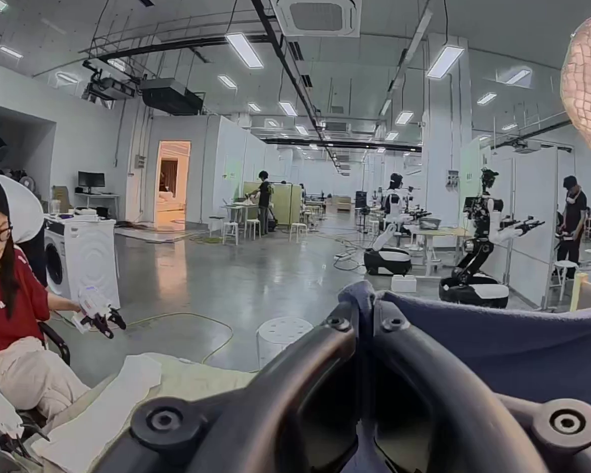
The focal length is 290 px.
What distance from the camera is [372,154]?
23.039ft

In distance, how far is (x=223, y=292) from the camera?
3401 millimetres

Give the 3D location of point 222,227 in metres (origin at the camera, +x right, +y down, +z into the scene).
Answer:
(-1.750, -0.172, 6.759)

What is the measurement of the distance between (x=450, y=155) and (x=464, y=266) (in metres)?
3.802

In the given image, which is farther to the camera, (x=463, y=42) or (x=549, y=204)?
(x=463, y=42)

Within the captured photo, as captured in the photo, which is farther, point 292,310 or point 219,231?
point 219,231

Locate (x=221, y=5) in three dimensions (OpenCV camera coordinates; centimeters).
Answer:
(-195.5, -475.5, 470.1)

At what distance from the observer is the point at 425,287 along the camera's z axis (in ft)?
11.383

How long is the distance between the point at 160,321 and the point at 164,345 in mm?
430

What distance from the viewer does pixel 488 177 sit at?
91.90 inches

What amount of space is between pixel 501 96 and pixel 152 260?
9119 mm

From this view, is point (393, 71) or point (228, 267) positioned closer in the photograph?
point (228, 267)

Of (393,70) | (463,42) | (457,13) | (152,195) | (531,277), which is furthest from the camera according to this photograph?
(152,195)

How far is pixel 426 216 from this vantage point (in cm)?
405.2

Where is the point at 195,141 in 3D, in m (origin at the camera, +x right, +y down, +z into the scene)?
(-2.685, -2.300, 6.910)

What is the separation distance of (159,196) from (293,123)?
14.010 feet

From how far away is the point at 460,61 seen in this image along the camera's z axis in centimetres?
492.9

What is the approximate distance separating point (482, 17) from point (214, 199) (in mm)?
7460

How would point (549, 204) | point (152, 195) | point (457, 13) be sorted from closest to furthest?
1. point (549, 204)
2. point (457, 13)
3. point (152, 195)

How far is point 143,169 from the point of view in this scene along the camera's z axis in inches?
278.40

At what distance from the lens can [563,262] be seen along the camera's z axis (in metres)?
2.395

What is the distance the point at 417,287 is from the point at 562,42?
667.1 cm

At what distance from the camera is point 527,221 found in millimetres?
2096
